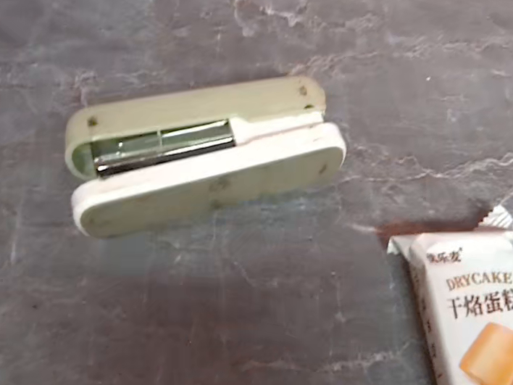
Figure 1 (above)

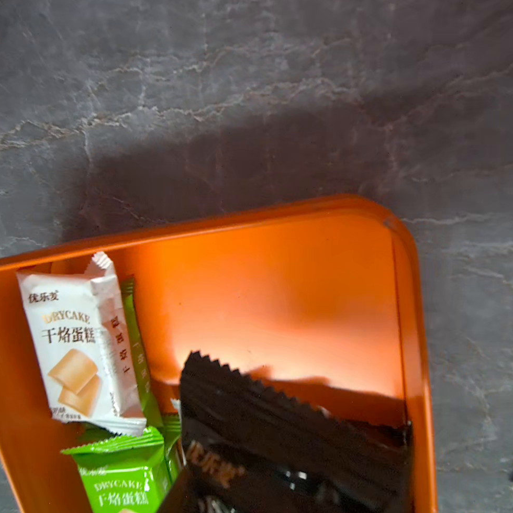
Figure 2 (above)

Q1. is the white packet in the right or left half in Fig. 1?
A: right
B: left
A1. A: right

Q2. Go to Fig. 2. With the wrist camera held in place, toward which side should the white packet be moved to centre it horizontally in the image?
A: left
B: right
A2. B: right

